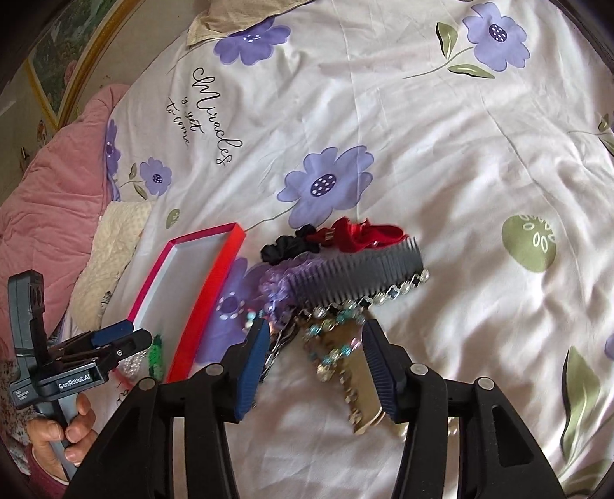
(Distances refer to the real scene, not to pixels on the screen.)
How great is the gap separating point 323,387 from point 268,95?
0.479m

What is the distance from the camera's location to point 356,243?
0.177 metres

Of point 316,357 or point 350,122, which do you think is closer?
point 316,357

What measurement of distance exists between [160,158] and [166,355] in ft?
1.761

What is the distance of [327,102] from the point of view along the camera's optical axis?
0.383 metres

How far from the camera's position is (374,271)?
0.651 feet

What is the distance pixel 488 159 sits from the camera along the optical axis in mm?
231

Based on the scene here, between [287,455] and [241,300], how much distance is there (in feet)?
0.656

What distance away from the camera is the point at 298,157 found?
0.404m

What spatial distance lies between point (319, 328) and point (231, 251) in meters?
0.195

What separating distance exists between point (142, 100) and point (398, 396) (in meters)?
0.747

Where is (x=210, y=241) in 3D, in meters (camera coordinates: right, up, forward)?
(-0.168, 0.015, 0.396)

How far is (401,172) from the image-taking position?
0.940ft

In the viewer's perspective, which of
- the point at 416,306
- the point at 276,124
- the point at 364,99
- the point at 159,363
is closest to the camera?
the point at 416,306

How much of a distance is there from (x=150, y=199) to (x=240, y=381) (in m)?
0.789

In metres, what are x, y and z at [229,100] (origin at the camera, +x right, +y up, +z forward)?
(-0.161, 0.312, 0.411)

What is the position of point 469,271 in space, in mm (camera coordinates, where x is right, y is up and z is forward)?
(138, -17, 170)

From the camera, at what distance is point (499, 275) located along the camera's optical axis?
151mm

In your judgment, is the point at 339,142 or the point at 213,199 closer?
the point at 339,142

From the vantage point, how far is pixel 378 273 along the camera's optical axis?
0.197 metres

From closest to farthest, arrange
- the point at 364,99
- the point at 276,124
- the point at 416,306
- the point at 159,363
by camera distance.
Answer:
the point at 416,306
the point at 159,363
the point at 364,99
the point at 276,124

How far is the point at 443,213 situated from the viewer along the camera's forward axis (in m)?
0.218

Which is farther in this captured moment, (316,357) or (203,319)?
(203,319)
